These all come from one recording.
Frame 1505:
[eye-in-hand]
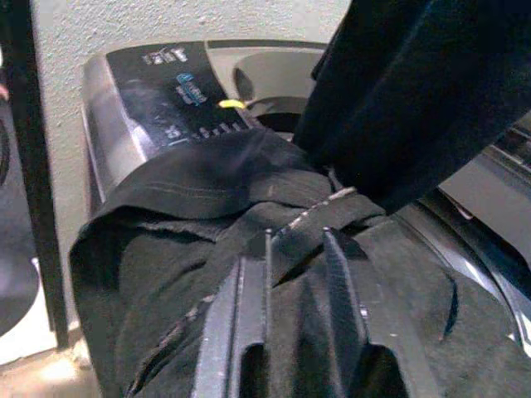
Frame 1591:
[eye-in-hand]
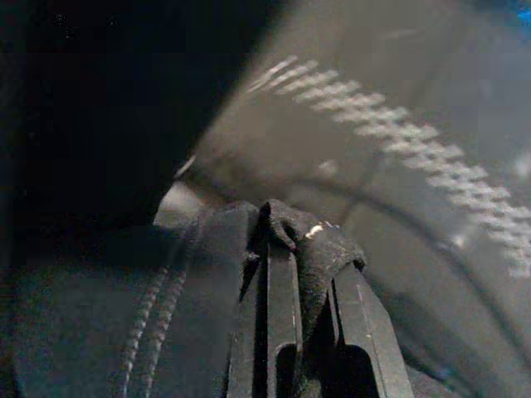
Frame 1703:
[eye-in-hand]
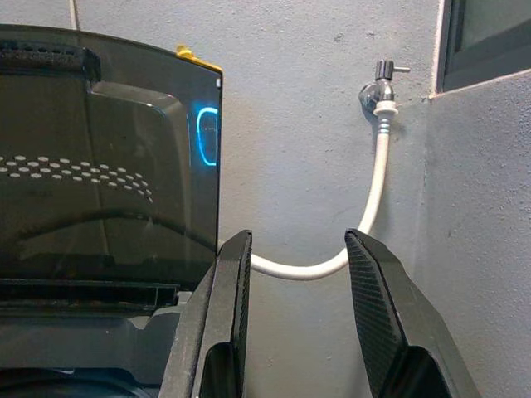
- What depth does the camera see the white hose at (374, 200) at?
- approximately 18.5 in
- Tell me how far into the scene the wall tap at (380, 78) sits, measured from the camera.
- approximately 20.4 in
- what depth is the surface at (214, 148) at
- approximately 14.9 in
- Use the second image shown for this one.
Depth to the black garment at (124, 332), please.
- approximately 2.6 in
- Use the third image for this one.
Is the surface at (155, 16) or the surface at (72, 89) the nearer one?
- the surface at (72, 89)
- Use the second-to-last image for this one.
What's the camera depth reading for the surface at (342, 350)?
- approximately 2.7 in
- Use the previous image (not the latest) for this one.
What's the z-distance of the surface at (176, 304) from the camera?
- approximately 2.7 in
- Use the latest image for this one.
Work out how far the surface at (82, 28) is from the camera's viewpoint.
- approximately 21.1 in
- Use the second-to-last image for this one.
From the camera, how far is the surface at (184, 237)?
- approximately 3.3 in
